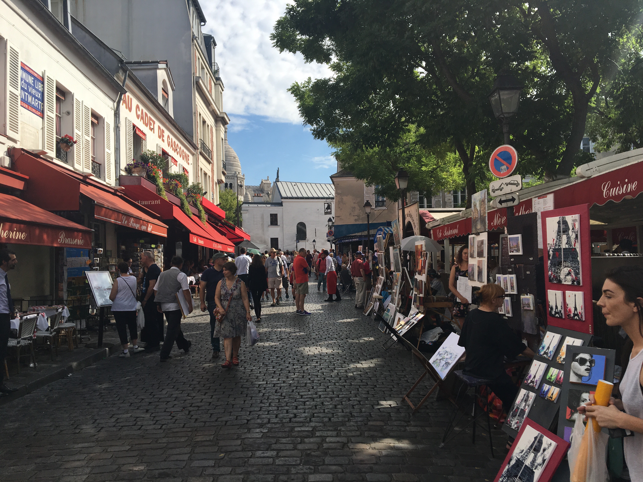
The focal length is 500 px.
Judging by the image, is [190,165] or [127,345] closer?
[127,345]

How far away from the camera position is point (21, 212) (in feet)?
25.7

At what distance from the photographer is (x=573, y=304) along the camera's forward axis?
4078mm

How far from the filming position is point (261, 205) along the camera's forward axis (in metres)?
69.4

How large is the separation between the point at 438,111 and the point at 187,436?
931 centimetres

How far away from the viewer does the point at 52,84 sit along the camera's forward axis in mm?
11273

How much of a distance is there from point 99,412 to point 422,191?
76.5 ft

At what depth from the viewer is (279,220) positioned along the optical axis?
70.0m

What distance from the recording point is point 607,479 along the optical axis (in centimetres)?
239

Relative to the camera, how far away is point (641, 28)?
29.5 feet

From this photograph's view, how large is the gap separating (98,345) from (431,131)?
811cm

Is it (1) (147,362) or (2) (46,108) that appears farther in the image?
(2) (46,108)

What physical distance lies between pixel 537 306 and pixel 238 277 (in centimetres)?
452

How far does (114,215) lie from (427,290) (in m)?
6.77

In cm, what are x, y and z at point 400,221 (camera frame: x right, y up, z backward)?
(308, 75, -1936)

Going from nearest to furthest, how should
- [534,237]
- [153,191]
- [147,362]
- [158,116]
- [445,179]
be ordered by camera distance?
[534,237] → [147,362] → [153,191] → [158,116] → [445,179]

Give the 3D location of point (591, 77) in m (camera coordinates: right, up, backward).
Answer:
(5.65, 3.42, -10.41)

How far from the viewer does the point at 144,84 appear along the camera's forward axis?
20531 millimetres

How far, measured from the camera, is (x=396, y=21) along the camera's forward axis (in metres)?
10.3

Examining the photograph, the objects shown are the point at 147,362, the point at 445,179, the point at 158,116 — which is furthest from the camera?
the point at 445,179

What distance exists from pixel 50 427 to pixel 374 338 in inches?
244

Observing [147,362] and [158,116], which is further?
[158,116]

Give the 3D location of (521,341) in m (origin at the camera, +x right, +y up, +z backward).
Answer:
(1.79, -0.90, -4.46)
